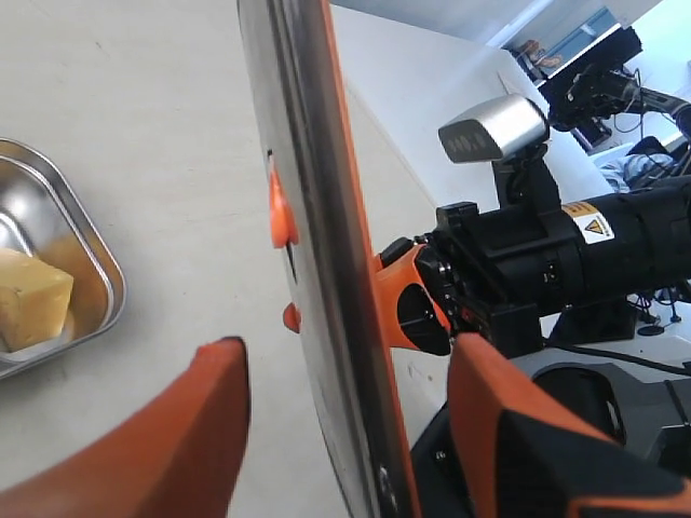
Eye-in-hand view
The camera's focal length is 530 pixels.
- Between the spot at pixel <375, 50> and the spot at pixel <498, 79>, how much farther out is the latter?
- The spot at pixel <498, 79> sits 0.500 m further back.
- Depth to the spot at pixel <580, 60>, please.
- 2.674 m from the camera.
- Can you tell how far the spot at pixel <689, 406> is from the camera?
- Close to 0.408 m.
- What is the Euclidean distance between the spot at pixel <580, 60> and the spot at pixel <689, 406>?
- Estimated: 2.640 m.
